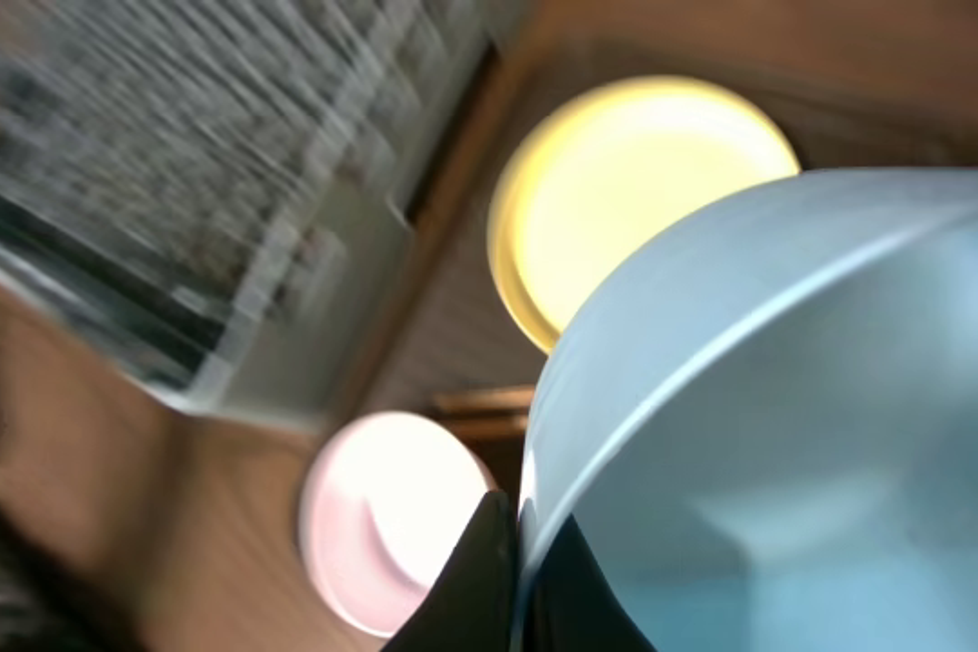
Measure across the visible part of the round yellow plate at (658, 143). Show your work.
Physical size ≈ 18.2 cm
Edge pixels: (494, 271), (740, 96)
Size in the image = √((740 − 494)² + (271 − 96)²) = 302 px
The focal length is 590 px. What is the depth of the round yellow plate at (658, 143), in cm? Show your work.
Distance from the camera = focal length × physical size / size in the image = 590 × 18.2 / 302 = 35.6 cm
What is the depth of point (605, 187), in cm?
38.0
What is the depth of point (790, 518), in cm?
13.6
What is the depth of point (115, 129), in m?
0.55
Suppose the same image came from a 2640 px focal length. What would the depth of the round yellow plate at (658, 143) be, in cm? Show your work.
Distance from the camera = focal length × physical size / size in the image = 2640 × 18.2 / 302 = 159.1 cm
